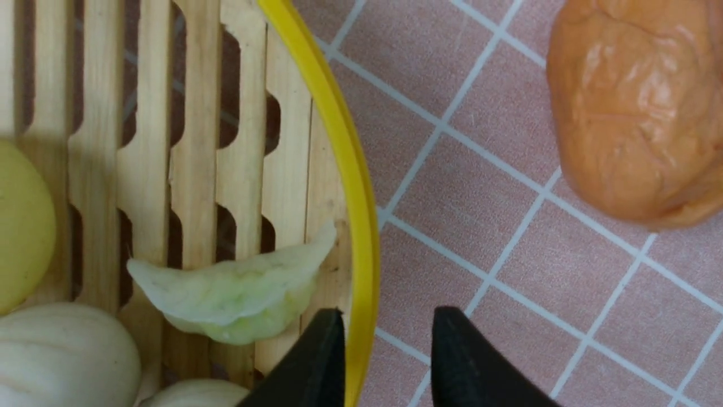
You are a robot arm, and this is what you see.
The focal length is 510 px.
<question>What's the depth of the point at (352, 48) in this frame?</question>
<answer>I'd estimate 18.1 cm.</answer>
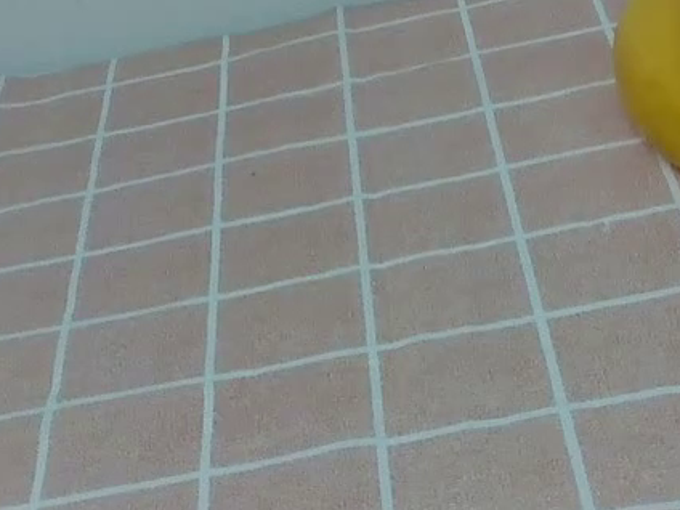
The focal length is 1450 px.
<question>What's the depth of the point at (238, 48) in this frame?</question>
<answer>I'd estimate 55.9 cm.</answer>
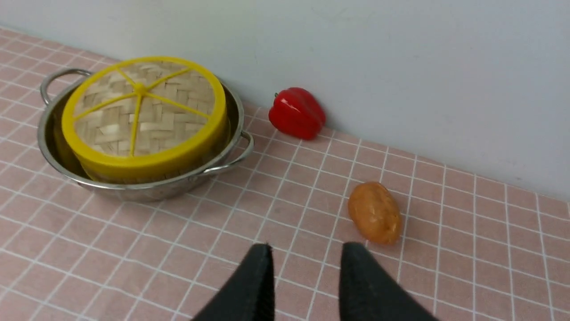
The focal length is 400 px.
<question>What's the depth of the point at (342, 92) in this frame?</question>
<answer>I'd estimate 65.7 cm.</answer>
